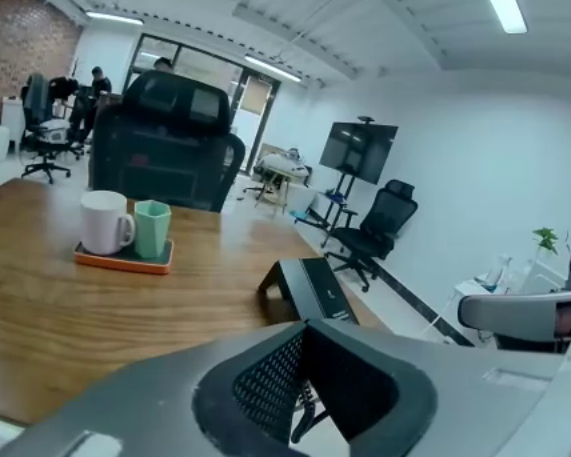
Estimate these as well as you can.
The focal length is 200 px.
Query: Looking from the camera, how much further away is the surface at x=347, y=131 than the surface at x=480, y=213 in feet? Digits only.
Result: 3.6
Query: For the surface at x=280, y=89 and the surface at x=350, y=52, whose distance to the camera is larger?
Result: surface at x=280, y=89
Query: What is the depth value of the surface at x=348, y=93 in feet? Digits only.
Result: 9.3
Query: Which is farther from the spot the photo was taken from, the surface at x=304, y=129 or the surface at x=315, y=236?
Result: surface at x=304, y=129
